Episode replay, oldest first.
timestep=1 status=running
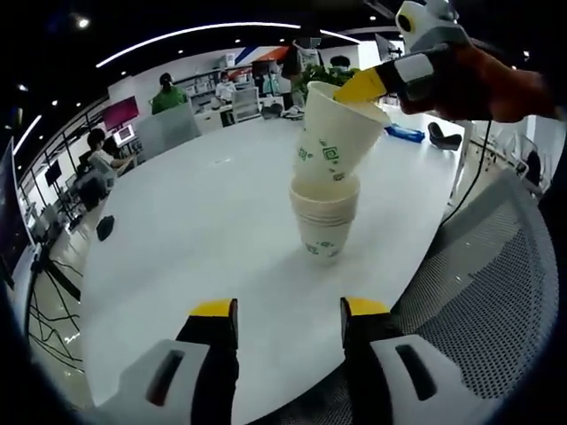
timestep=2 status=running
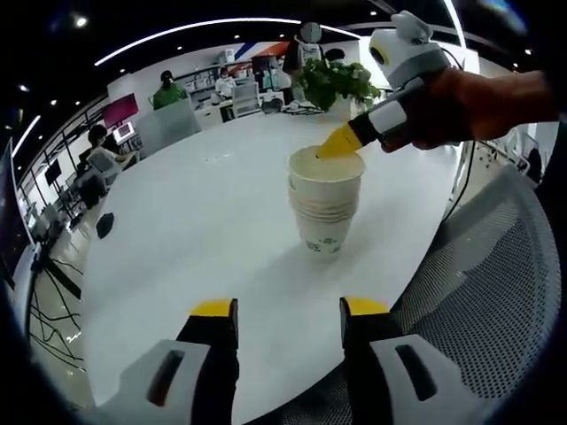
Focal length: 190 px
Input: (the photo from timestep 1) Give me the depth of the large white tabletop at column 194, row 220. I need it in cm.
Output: Approximately 34.3 cm
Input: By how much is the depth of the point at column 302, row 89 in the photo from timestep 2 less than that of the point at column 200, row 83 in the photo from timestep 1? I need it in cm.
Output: 279.2 cm
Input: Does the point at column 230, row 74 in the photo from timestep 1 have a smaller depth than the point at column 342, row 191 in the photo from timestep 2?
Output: Nope
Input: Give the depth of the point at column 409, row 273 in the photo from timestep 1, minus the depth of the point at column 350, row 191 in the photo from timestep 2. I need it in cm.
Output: 4.0 cm
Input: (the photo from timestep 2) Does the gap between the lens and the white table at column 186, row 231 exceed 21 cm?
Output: Yep
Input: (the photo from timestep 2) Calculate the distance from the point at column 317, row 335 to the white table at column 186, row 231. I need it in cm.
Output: Approximately 27.9 cm
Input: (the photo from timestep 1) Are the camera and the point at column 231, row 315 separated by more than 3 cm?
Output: Yep
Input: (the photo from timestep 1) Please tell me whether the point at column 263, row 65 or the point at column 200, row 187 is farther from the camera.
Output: The point at column 263, row 65
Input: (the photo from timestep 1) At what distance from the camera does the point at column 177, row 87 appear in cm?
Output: Approximately 159.2 cm
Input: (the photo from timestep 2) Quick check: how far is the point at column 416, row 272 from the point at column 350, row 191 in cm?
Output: Approximately 16.0 cm
